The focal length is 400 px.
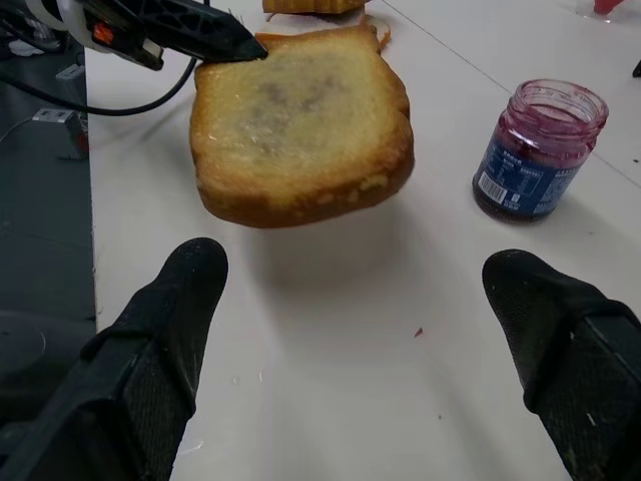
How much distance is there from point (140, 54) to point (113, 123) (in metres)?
0.108

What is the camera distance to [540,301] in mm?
77

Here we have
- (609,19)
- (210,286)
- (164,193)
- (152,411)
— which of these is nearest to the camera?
(152,411)

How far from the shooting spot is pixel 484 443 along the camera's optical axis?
18.2cm

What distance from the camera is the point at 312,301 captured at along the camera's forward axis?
8.88 inches

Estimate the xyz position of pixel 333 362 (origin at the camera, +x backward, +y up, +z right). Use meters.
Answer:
(-0.205, -0.063, 0.009)

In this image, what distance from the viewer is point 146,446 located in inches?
2.44

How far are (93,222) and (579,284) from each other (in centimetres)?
28.0

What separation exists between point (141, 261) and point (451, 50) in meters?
0.396

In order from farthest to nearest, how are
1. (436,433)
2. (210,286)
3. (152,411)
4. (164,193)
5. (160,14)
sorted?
(164,193)
(160,14)
(436,433)
(210,286)
(152,411)

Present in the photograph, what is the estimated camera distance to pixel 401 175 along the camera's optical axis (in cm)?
18.3

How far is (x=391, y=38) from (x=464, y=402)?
1.349 feet

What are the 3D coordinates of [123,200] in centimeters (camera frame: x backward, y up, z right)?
(-27.8, 2.8, -13.6)

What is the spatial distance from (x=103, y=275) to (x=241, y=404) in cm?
12.1

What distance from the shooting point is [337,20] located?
0.424 m

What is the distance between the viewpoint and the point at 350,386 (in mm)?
197

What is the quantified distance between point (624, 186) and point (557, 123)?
0.447 feet

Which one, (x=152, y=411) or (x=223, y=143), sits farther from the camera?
(x=223, y=143)

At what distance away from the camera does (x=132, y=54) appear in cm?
24.8

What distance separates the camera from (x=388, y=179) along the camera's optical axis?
17.9cm

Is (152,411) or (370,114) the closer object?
(152,411)

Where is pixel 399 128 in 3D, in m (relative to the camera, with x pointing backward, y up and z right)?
(-0.189, 0.054, 0.040)
